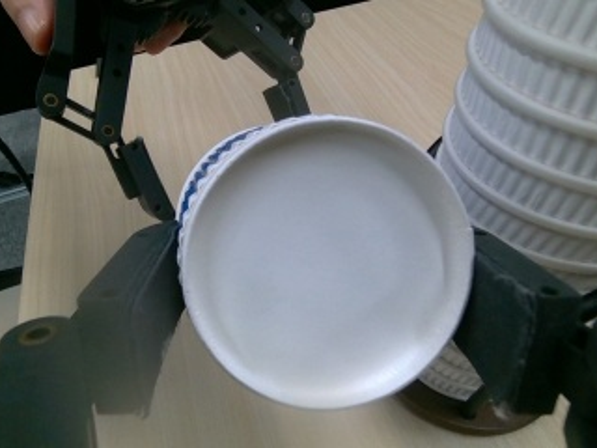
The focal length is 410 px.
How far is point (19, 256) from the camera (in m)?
1.124
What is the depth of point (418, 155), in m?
0.077
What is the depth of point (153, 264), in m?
0.079
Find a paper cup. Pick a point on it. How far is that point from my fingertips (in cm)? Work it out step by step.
Where the fingertips would meet: pixel (302, 247), depth ~ 11.2 cm
Paper cup: pixel (327, 258), depth ~ 8.1 cm
Forward = object depth - fingertip depth = 8.1 - 11.2 = -3.1 cm
Right of the fingertips ~ 0.3 cm
Down from the fingertips ~ 0.0 cm
Total distance = sqrt(forward**2 + right**2 + down**2) = sqrt((-3.1)**2 + 0.3**2 + 0.0**2) = 3.1 cm
